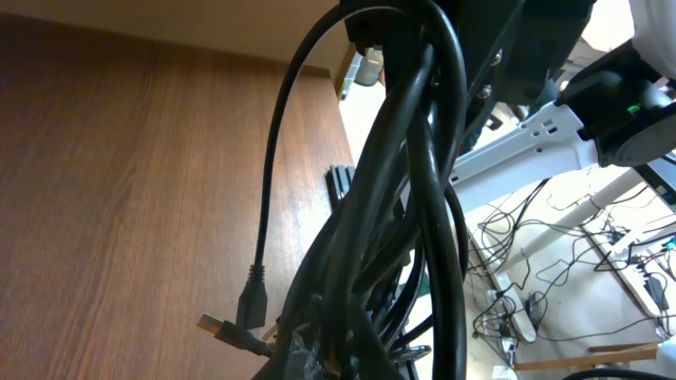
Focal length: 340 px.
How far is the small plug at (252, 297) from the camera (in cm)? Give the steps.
Actual size: about 1.7 cm
Edges: (240, 296), (266, 299)
Size in the image = sqrt((266 - 240)^2 + (299 - 296)^2) = 26 px
Distance = focal length * actual size / size in the image = 340 * 1.7 / 26 = 22.2 cm
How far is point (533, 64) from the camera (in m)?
0.149
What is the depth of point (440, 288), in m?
0.084
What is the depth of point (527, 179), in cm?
35.1
